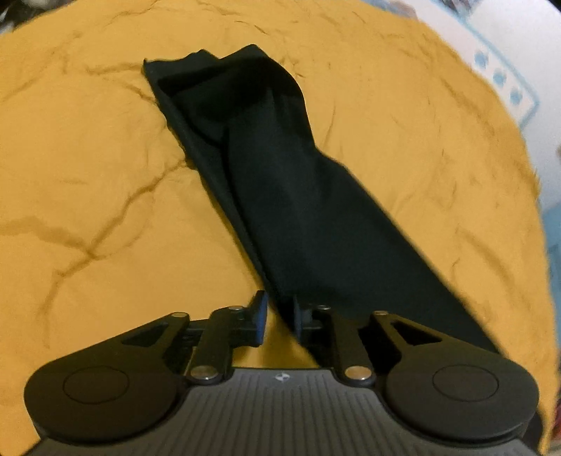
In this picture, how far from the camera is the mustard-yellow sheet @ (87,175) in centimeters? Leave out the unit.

18.0

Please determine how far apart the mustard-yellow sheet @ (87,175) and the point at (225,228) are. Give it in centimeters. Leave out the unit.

13.6

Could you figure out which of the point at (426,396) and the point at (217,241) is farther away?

point at (217,241)

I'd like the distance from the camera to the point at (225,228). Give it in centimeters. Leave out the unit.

21.2

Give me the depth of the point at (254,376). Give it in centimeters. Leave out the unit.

6.1

